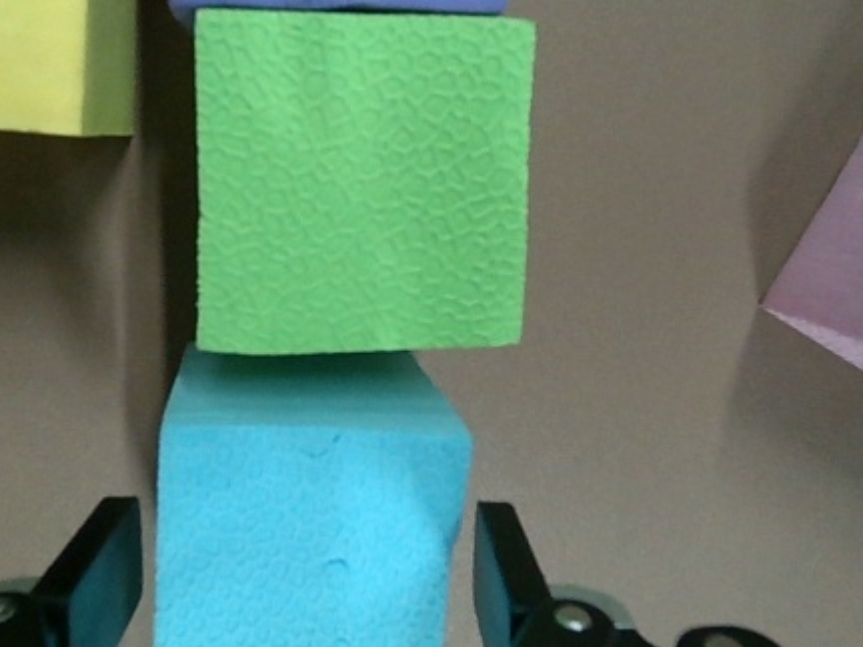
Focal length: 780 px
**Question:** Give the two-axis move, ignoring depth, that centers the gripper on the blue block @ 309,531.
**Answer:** right 0.2 cm, up 1.9 cm

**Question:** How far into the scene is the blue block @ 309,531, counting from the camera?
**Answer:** 13.4 cm

